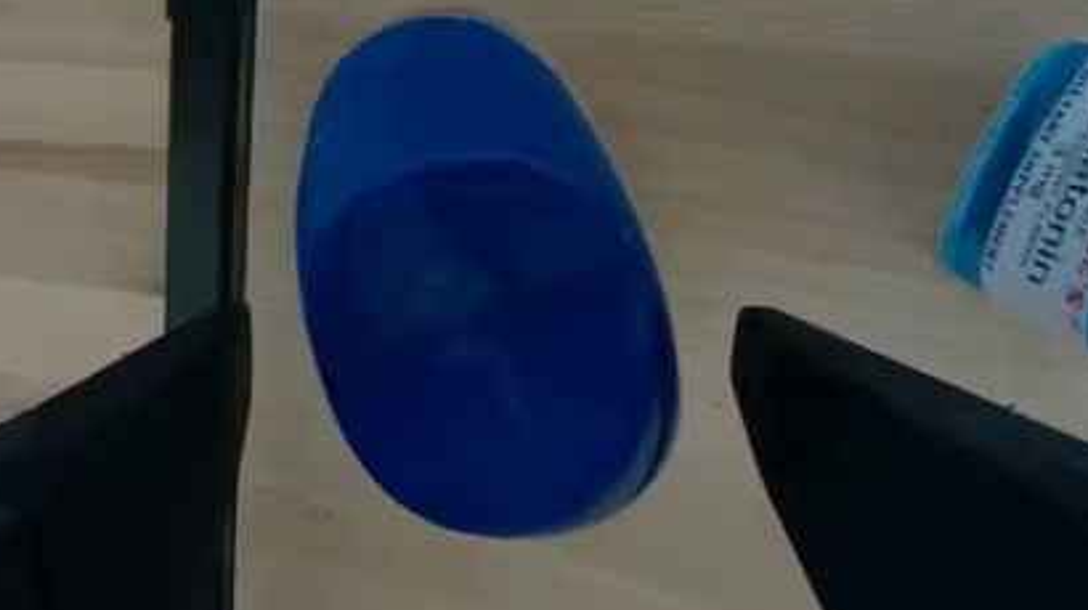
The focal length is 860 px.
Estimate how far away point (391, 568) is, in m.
0.20
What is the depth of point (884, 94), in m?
0.16
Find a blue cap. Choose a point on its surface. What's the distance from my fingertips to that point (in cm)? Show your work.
Where the fingertips would meet: at (510, 354), depth ≈ 11.0 cm
Blue cap: at (478, 303), depth ≈ 9.2 cm
Forward = object depth − fingertip depth = 9.2 − 11.0 = -1.8 cm
Right of the fingertips ≈ -0.5 cm
Down from the fingertips ≈ -0.8 cm
Distance = √(forward² + right² + down²) = √((-1.8)² + (-0.5)² + (-0.8)²) = 2.0 cm
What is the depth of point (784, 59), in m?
0.17
